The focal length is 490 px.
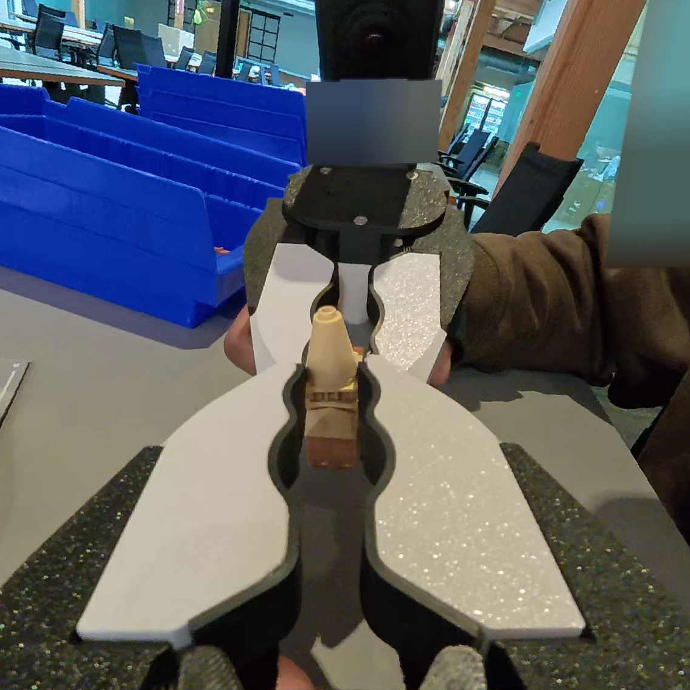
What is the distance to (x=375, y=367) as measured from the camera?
121mm

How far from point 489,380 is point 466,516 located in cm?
35.3

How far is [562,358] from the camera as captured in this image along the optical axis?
0.433 m

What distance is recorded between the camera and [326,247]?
0.705 feet

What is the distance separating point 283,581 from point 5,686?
1.37 inches

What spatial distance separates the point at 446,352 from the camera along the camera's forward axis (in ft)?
0.704

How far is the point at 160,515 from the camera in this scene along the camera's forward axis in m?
0.077

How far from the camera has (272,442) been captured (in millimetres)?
94

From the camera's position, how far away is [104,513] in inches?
3.03

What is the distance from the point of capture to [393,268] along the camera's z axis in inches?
7.93

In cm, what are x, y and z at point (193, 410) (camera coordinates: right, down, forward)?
(-8.8, 3.9, 28.0)

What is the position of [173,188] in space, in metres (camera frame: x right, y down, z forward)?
(-0.106, -0.094, 0.310)

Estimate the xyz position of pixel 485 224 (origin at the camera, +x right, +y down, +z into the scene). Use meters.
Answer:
(0.362, -0.307, 1.329)

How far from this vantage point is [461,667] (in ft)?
0.180
